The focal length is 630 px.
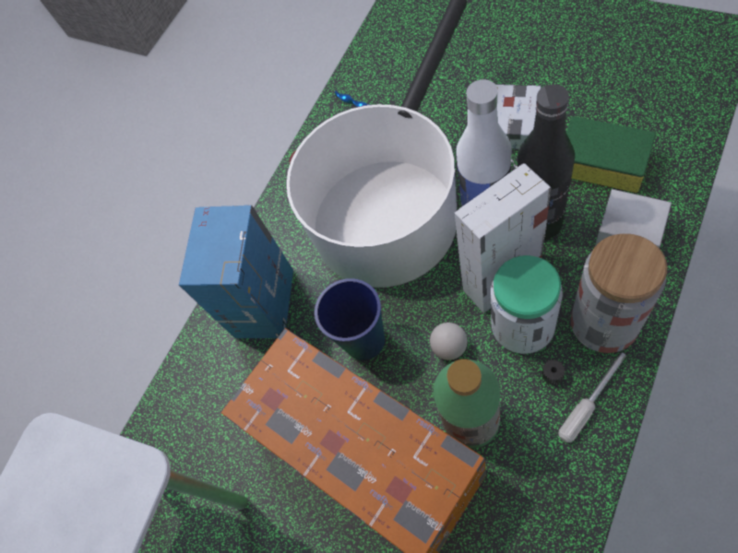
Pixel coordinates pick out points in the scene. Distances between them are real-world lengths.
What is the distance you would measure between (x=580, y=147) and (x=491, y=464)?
404 millimetres

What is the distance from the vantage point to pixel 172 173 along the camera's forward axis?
1.855 metres

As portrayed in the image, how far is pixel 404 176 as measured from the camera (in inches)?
34.16

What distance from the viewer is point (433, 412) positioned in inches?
28.52

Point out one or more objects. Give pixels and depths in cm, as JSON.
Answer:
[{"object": "ball", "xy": [448, 341], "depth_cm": 71.4}, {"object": "box", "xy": [358, 444], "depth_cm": 62.4}, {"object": "jar", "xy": [525, 303], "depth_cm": 63.6}]

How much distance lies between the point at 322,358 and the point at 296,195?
0.222 m

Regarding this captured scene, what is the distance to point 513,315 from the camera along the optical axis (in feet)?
2.117

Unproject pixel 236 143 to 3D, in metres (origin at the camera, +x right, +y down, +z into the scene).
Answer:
(-0.388, -0.391, 1.861)

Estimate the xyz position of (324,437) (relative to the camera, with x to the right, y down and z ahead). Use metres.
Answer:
(-0.045, 0.161, 0.633)

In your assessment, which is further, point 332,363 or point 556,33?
point 556,33

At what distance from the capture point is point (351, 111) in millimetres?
791

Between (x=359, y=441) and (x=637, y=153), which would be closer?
(x=359, y=441)

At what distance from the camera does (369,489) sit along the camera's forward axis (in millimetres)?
603

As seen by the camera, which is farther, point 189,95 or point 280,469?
point 189,95

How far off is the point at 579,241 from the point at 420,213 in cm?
20.4

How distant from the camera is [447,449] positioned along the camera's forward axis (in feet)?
1.989

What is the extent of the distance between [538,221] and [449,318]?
0.176m

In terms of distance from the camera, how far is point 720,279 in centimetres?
142.7
